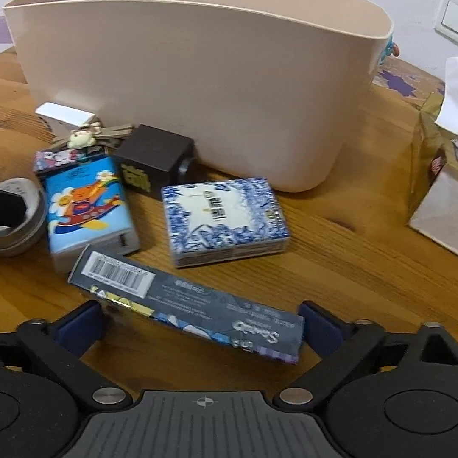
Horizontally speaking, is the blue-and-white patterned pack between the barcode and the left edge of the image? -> no
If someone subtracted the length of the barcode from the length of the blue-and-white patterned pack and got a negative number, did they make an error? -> yes
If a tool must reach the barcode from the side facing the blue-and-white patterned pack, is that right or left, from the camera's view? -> right
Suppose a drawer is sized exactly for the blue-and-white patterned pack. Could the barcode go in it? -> yes
